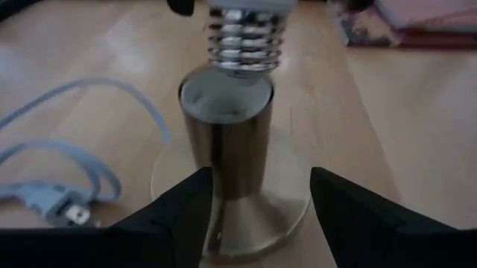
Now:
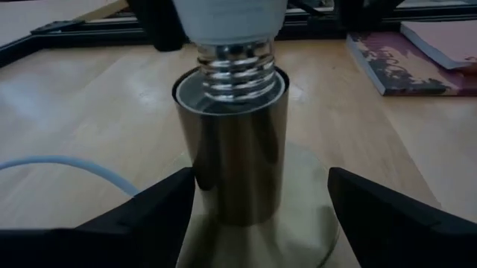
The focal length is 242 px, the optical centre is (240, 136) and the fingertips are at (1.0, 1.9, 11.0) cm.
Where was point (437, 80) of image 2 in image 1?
[387, 37]
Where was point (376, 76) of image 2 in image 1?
[344, 32]
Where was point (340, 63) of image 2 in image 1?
[319, 21]
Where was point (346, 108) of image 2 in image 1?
[319, 54]
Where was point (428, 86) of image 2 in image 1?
[379, 41]
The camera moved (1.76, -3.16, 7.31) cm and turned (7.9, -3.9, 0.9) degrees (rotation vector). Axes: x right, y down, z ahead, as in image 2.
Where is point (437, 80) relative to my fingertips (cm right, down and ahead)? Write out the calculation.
In image 1: (387, 37)
Lens distortion: small
Corrected for the turn = (387, 37) rotated by (-7.9, 3.9, -0.9) degrees = (402, 68)
Parallax in x = 402 − 437 = -35 px
Pixels from centre = 402 − 240 = 162 px
Depth = (focal length × move right − pixels from centre × move ahead) / parallax = (242 × 1.76 − 162 × 7.31) / (-35) = (425.92 − 1184.22) / (-35) = -758.3 / (-35) = 21.7 cm
Right of the camera ≈ 18.0 cm
Down from the camera ≈ -5.0 cm
From the fingertips = (right, down, depth) − fingertips = (18.0, -5.0, 21.7) − (1.0, 1.9, 11.0) = (17.0, -6.9, 10.7) cm
Is that point where the fingertips would close? no
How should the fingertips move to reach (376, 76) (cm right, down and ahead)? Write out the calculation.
In image 1: (344, 32)
Lens distortion: small
Corrected for the turn = (344, 32) rotated by (-7.9, 3.9, -0.9) degrees = (357, 65)
Parallax in x = 357 − 376 = -19 px
Pixels from centre = 357 − 240 = 117 px
Depth = (focal length × move right − pixels from centre × move ahead) / parallax = (242 × 1.76 − 117 × 7.31) / (-19) = (425.92 − 855.27) / (-19) = -429.35 / (-19) = 22.6 cm
Right of the camera = (x − centre x) × depth / focal length = (376 − 240) × 22.6 / 242 = 12.7 cm
Down from the camera = (y − centre y) × depth / focal length = (76 − 136) × 22.6 / 242 = -5.6 cm
From the fingertips = (right, down, depth) − fingertips = (12.7, -5.6, 22.6) − (1.0, 1.9, 11.0) = (11.7, -7.5, 11.6) cm
Is that point where the fingertips would close? no
